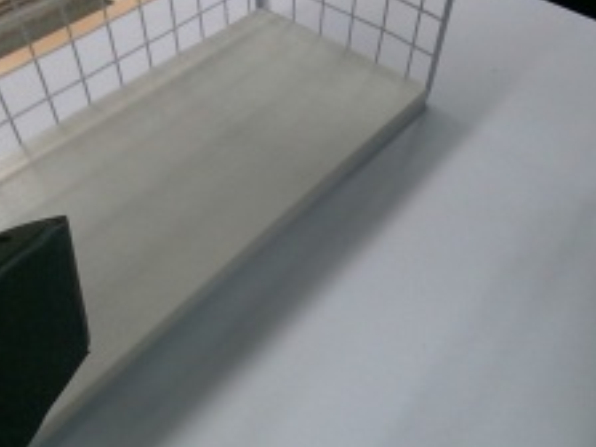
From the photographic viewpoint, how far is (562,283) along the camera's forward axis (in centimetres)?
31.2

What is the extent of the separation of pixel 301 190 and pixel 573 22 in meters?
0.315

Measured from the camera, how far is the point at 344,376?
27.0 cm

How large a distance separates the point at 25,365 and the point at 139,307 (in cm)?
20.1

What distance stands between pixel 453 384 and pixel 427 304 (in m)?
0.045

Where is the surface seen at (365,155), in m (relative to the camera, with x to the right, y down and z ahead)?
(0.042, -0.042, 0.361)

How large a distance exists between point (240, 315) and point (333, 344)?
0.049 meters

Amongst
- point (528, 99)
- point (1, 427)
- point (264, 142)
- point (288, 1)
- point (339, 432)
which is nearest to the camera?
point (1, 427)

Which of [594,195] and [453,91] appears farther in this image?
[453,91]

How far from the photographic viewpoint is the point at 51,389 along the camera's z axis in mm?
81

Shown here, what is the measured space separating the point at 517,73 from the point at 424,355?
25.6cm

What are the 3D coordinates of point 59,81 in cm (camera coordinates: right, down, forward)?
(-16.0, -9.5, 39.4)

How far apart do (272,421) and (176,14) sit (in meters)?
0.327

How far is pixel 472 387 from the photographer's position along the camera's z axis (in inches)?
10.60

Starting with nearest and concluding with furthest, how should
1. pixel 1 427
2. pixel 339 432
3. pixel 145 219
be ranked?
pixel 1 427
pixel 339 432
pixel 145 219

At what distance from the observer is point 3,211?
30.6 centimetres

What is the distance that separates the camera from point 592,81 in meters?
0.431

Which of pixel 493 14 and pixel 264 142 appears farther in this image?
pixel 493 14

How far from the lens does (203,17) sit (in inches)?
17.54

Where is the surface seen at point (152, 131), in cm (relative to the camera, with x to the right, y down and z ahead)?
(-8.7, -5.5, 35.1)

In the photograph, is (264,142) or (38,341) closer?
(38,341)

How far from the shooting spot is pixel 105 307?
0.890 feet

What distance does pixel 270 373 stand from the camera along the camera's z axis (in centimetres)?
26.9
